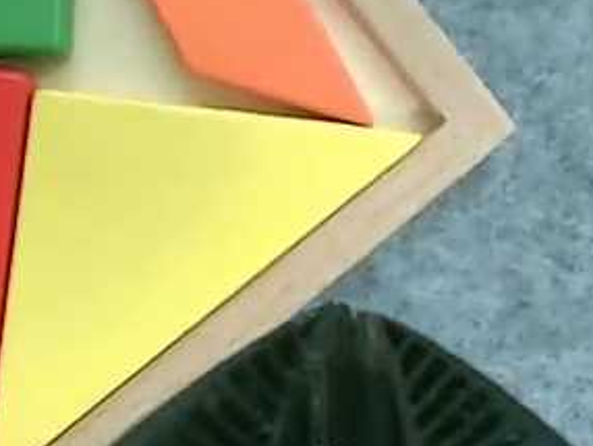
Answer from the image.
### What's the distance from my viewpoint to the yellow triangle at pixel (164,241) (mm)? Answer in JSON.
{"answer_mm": 166}

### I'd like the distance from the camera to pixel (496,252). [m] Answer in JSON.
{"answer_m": 0.178}

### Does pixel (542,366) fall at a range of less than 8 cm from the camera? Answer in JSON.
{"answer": false}

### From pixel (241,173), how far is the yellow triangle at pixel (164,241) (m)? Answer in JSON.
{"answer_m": 0.018}

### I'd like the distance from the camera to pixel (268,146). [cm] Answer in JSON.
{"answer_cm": 16.7}

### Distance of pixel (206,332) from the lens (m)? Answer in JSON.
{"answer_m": 0.167}

